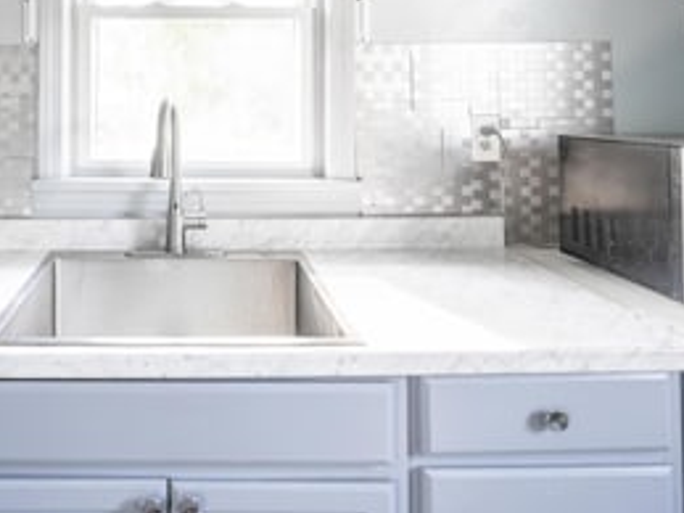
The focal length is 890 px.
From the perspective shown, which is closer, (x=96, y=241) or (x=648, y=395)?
(x=648, y=395)

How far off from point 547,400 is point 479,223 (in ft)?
2.87

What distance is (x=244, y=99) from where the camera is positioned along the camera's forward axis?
212 cm

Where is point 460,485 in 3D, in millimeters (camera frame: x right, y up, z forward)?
(158, -320, 1333)

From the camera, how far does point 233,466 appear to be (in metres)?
1.27

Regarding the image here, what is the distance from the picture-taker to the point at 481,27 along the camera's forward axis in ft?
7.10

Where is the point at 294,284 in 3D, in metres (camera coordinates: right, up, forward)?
(-0.11, -0.06, 2.00)

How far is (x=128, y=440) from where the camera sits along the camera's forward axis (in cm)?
123

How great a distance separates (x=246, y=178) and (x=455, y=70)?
0.56 m

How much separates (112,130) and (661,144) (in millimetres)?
1177

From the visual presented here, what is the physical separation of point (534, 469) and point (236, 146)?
3.55ft

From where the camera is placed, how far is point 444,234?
85.0 inches

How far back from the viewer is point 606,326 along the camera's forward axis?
4.81 feet

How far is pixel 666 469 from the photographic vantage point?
1.39 meters

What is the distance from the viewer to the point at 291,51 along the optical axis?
2133mm

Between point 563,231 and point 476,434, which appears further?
point 563,231

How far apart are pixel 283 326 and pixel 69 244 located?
1.73 ft

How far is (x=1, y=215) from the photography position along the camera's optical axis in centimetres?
198

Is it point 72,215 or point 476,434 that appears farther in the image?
point 72,215

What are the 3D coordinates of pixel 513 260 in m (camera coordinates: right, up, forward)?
(0.36, 0.00, 2.06)

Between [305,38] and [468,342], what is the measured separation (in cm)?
104
